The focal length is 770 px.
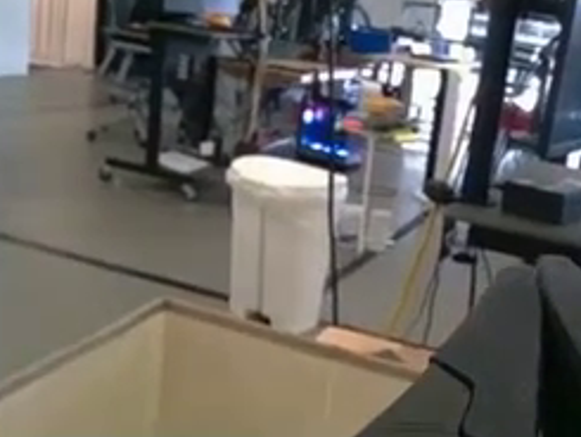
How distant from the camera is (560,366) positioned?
0.079 m

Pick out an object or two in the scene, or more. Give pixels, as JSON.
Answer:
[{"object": "box", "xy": [126, 426]}]

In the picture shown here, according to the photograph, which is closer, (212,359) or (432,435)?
(432,435)

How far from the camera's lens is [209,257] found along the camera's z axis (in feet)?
12.218

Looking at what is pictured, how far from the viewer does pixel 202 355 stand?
0.600 metres

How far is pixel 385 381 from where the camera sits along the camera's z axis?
54.0 centimetres

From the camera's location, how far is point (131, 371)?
0.579 metres

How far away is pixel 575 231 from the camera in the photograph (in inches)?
47.38

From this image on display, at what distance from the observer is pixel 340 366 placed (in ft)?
1.815

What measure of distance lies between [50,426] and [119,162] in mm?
4424

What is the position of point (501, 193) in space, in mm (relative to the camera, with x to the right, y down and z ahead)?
(362, -42, 1281)

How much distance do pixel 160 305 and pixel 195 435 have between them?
103 mm

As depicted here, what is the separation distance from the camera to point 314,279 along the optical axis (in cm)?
308.9

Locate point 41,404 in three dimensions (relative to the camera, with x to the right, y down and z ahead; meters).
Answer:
(-0.140, 0.108, 0.497)

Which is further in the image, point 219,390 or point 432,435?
point 219,390

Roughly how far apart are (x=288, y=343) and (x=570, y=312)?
494 millimetres

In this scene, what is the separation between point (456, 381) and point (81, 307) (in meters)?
3.189
